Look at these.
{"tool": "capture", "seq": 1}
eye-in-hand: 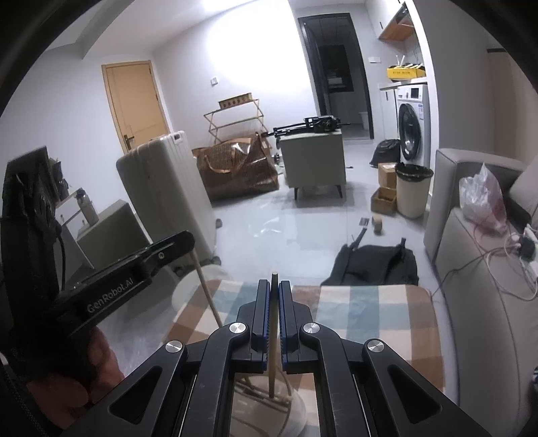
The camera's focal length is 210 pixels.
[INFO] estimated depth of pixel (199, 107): 229 cm
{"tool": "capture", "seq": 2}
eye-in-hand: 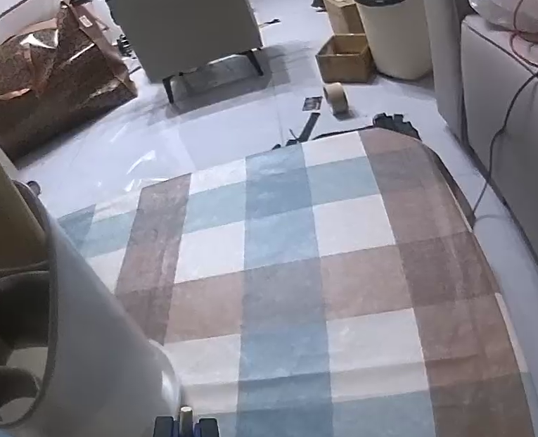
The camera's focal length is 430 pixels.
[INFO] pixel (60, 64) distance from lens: 156 cm
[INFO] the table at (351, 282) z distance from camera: 32 cm
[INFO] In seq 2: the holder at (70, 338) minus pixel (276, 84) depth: -127 cm
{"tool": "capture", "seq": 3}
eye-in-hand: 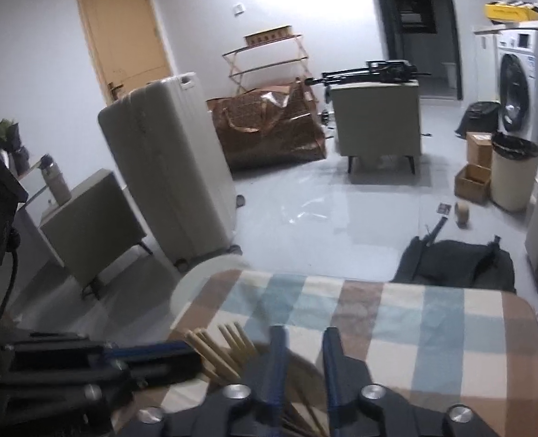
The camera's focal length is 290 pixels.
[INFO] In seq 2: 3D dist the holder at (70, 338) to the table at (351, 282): 21 cm
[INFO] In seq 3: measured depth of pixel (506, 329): 27 cm
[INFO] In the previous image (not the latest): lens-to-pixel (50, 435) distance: 19 cm
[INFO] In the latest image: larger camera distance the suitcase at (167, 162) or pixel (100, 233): pixel (100, 233)
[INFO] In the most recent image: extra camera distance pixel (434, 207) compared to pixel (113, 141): 21 cm
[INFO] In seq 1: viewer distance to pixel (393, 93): 158 cm
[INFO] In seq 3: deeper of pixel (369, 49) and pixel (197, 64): pixel (197, 64)
